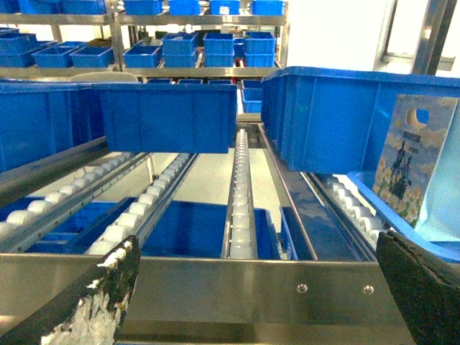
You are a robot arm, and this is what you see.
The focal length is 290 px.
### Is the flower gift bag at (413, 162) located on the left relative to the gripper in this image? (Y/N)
N

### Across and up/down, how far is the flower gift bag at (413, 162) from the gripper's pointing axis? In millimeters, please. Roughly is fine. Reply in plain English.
The sideways and vertical offset from the gripper's axis to the flower gift bag at (413, 162) is 194 mm right and 82 mm down.

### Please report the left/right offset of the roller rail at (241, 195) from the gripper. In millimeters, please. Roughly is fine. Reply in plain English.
The lateral move that lines the hand up with the roller rail at (241, 195) is 3 mm left.

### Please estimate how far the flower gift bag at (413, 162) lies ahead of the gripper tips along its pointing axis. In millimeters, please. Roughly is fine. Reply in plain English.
The along-axis distance from the fingertips to the flower gift bag at (413, 162) works out to 223 mm.

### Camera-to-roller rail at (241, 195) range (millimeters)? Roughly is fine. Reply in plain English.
In camera coordinates, the roller rail at (241, 195) has a depth of 468 mm.

